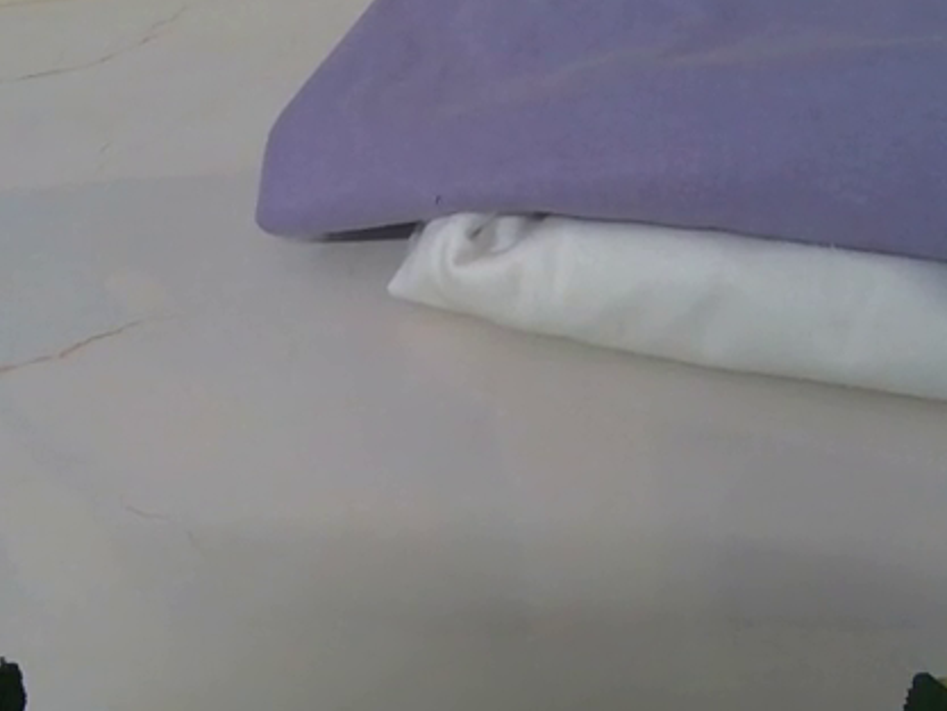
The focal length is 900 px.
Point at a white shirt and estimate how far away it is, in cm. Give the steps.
Pixel: (750, 307)
Endpoints: (782, 376), (796, 243)
Size in the image = sqrt((796 - 782)^2 + (376 - 243)^2) = 134 px
True size: about 3.0 cm
Distance from the camera = focal length * true size / size in the image = 900 * 3.0 / 134 = 20.1 cm
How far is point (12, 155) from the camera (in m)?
0.326
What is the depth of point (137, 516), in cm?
21.0
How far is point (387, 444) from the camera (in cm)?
21.2
